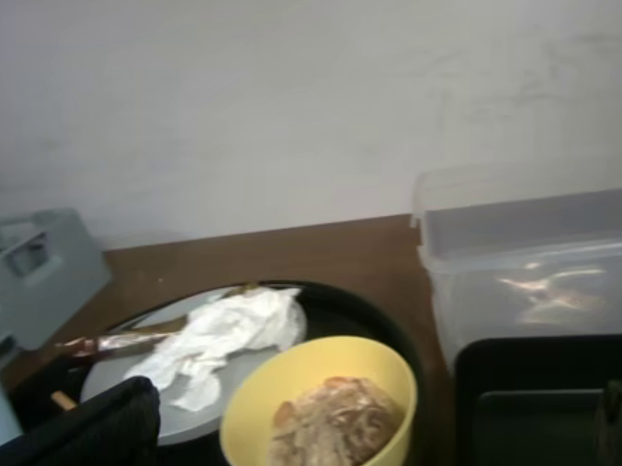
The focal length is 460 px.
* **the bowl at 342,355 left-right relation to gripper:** left
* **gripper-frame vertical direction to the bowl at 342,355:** down
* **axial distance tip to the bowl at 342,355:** 195 mm
